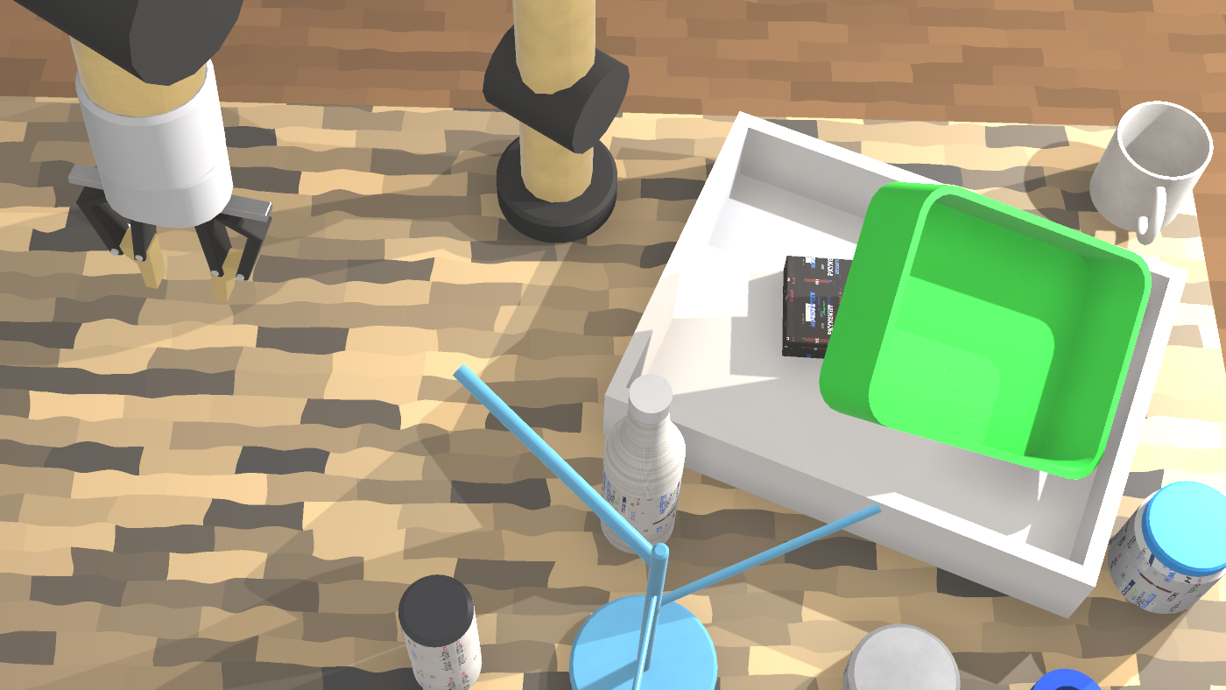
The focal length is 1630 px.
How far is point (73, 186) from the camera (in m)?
1.46
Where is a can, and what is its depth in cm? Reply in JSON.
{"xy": [440, 633], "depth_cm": 113.5}
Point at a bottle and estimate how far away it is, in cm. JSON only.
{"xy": [644, 463], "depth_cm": 117.0}
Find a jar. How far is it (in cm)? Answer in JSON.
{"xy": [1171, 548], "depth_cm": 122.1}
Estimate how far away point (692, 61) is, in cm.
261.2
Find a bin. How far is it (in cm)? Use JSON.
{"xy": [985, 328], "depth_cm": 131.3}
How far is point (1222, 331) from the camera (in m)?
2.41
